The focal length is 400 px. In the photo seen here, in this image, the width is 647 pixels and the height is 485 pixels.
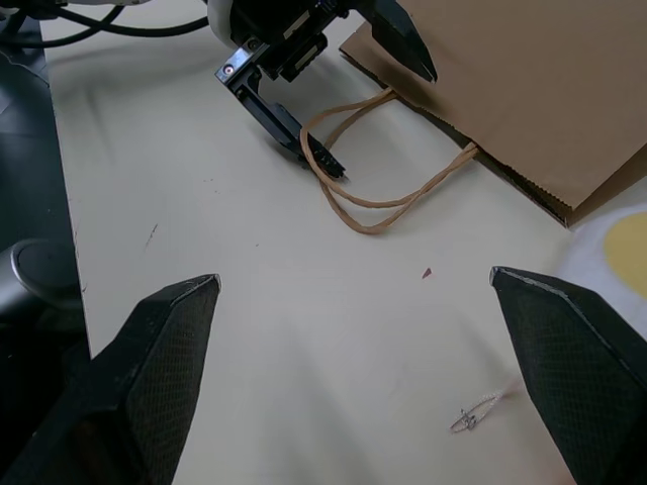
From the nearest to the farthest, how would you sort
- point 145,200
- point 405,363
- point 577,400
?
point 577,400 → point 405,363 → point 145,200

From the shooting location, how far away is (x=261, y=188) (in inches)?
9.02

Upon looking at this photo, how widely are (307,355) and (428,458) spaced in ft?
0.201

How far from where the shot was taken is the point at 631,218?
16.3cm

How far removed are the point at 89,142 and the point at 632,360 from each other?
296 mm

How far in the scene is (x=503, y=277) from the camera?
97 mm

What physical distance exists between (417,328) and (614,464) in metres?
0.116

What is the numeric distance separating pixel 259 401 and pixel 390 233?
103 millimetres

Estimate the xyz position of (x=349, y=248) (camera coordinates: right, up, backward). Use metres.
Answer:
(0.016, -0.003, -0.204)

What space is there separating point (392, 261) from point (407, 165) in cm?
6.6

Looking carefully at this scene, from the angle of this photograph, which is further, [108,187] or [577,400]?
[108,187]

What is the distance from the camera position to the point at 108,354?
0.208 feet

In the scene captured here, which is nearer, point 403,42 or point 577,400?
point 577,400

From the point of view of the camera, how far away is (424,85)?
253 mm

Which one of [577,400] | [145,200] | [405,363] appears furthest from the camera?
[145,200]

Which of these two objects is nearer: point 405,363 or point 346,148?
point 405,363

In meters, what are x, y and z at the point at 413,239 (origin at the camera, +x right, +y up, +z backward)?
(0.049, 0.001, -0.203)

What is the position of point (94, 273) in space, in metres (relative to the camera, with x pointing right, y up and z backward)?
(-0.118, -0.016, -0.209)

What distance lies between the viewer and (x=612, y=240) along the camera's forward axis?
0.158 meters

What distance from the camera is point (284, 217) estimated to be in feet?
0.713

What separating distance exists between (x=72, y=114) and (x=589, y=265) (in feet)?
1.051

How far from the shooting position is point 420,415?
0.511ft

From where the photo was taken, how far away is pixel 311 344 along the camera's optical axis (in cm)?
17.7
